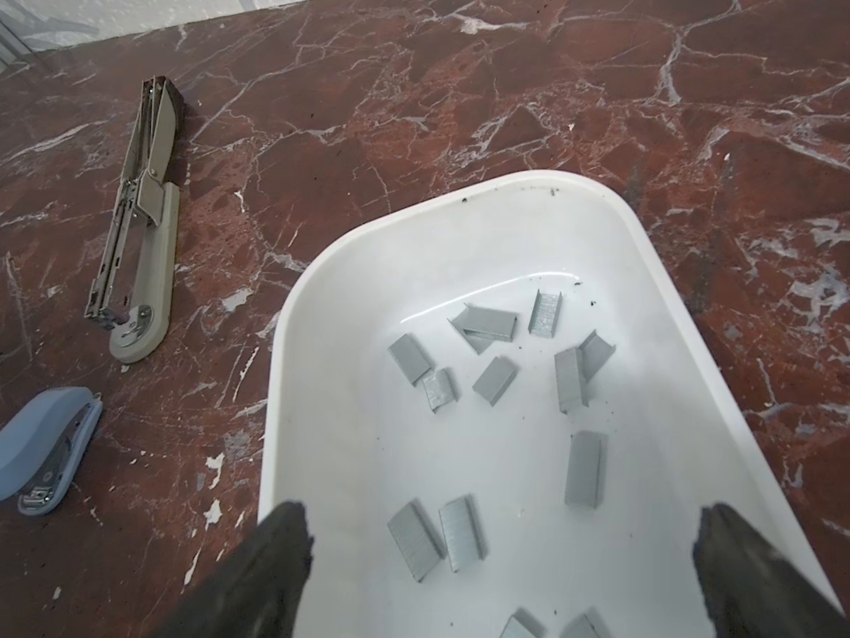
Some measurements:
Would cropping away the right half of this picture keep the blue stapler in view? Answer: Yes.
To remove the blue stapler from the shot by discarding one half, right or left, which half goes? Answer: Left.
